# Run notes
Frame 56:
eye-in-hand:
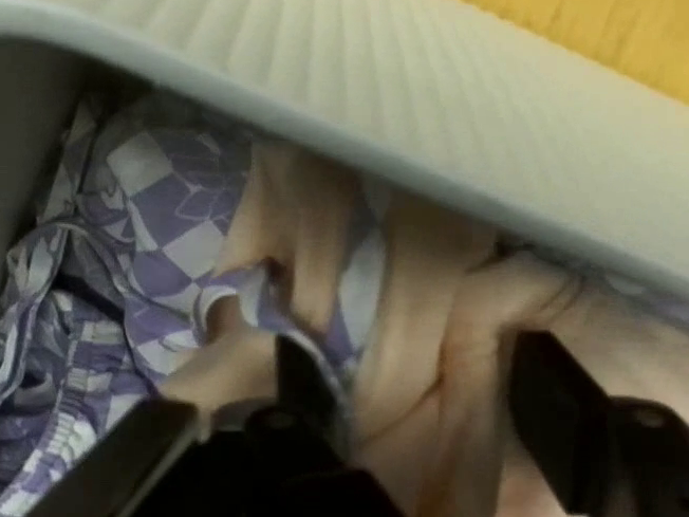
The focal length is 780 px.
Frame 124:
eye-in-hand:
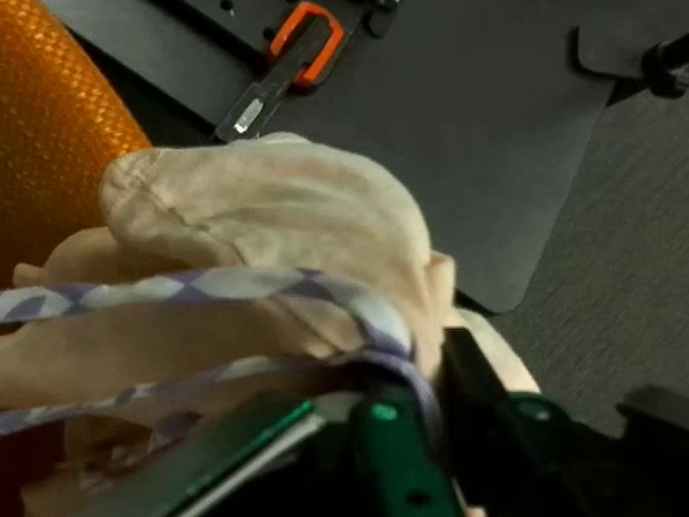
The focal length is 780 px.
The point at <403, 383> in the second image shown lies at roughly 14.4 cm from the camera.
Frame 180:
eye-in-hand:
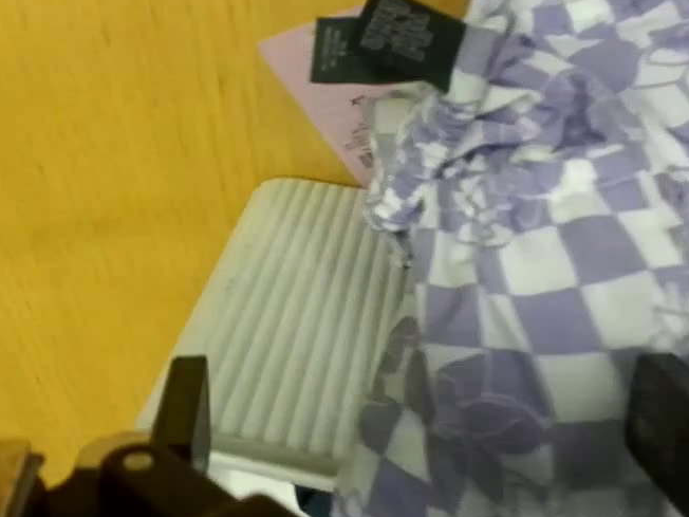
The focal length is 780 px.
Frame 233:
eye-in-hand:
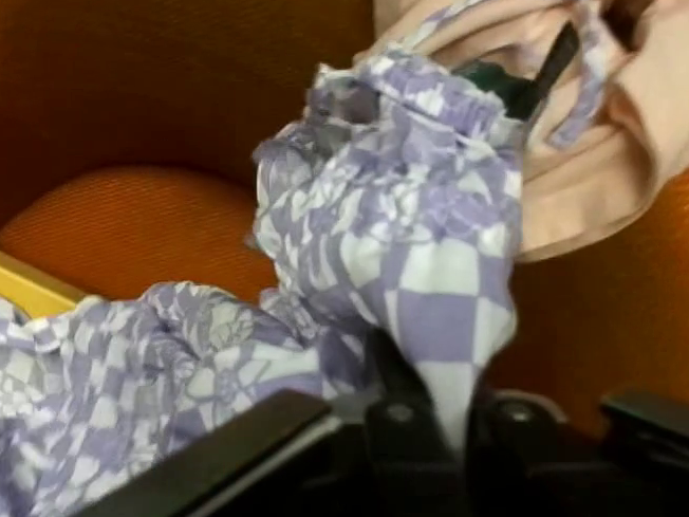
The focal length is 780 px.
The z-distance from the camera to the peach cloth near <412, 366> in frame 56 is 16.6 cm.
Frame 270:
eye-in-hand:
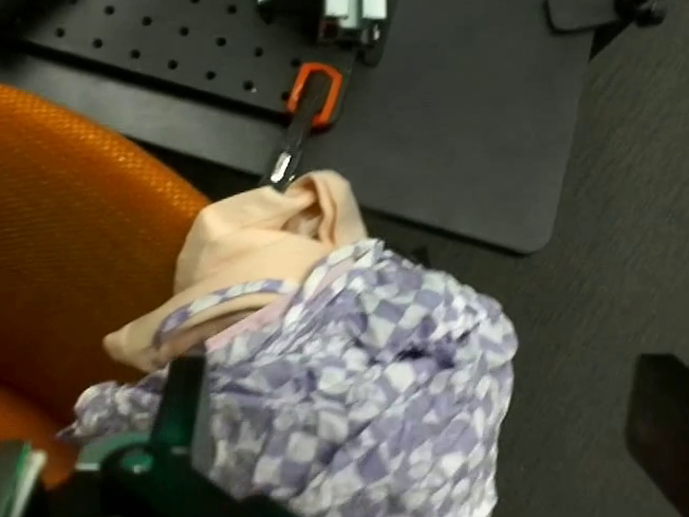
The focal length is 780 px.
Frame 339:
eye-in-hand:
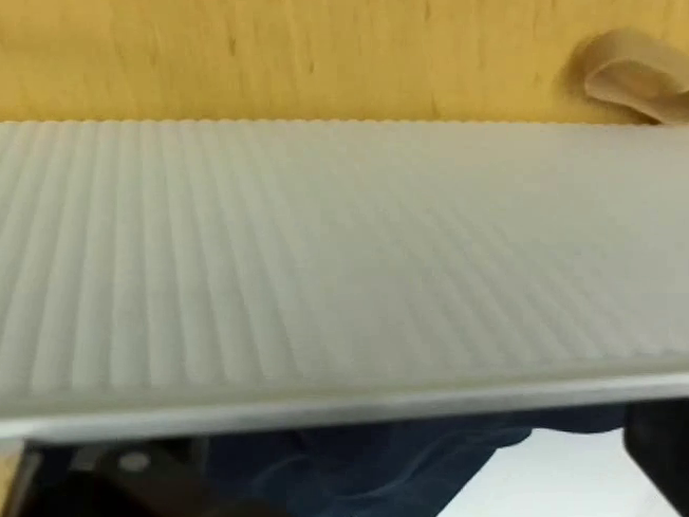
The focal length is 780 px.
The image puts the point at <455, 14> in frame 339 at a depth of 26.2 cm.
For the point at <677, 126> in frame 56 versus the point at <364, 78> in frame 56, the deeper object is the point at <677, 126> in frame 56.
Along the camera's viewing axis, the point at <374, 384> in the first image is 16.4 cm out.
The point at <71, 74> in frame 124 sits 32.7 cm from the camera.
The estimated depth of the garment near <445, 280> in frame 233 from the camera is 15.2 cm.
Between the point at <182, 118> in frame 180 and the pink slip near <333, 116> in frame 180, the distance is 6.5 cm.
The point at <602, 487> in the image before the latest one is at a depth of 127.7 cm.
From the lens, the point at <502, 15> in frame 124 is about 47.6 cm away.
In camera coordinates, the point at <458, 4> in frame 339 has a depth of 26.1 cm.
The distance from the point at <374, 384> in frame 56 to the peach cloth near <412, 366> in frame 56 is 0.9 cm.
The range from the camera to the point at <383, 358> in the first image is 16.4 cm.
